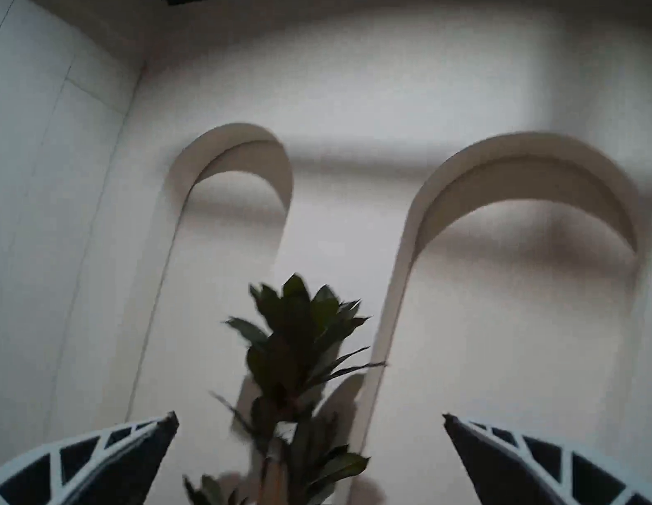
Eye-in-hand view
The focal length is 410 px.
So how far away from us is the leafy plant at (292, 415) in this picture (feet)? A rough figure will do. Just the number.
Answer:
4
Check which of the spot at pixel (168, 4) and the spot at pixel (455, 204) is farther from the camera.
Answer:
spot at pixel (168, 4)
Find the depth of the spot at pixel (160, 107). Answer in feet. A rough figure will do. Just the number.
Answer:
7
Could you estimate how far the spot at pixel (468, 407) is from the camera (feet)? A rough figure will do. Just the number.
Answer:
5
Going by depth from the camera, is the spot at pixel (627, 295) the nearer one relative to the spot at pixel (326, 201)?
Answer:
yes
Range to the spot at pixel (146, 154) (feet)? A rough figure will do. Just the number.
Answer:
7
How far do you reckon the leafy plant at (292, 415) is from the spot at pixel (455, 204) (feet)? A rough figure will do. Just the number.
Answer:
3
